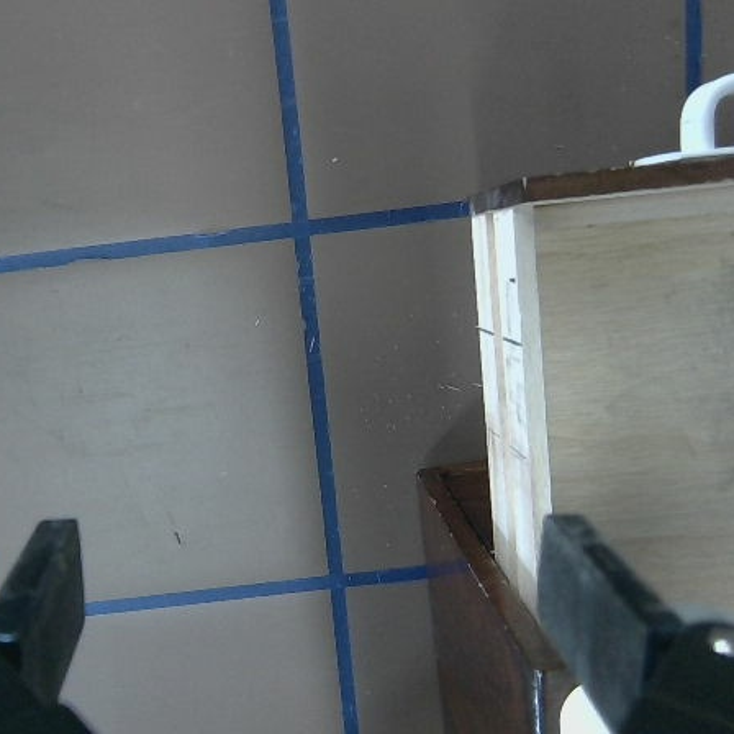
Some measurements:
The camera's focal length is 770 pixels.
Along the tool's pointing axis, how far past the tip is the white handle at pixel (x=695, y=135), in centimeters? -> 18 cm from the fingertips.
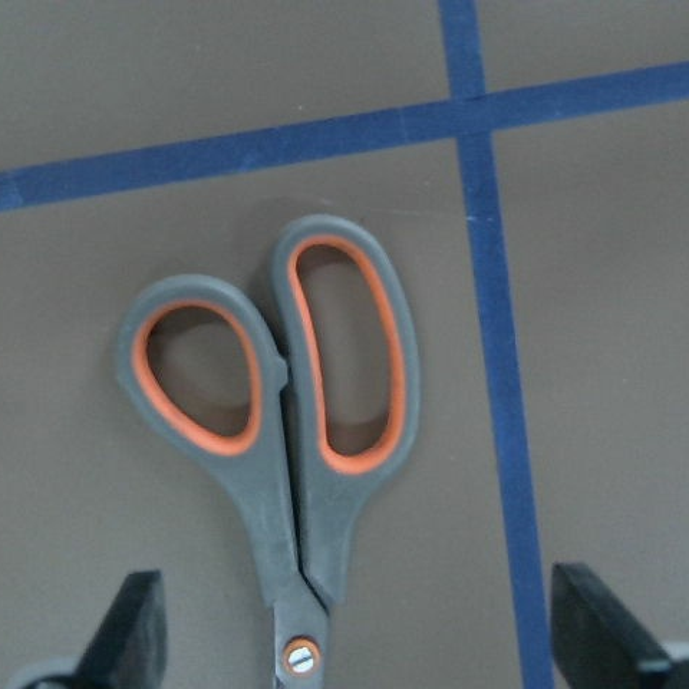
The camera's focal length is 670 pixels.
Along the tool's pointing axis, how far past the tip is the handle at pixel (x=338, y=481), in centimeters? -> 2 cm from the fingertips.
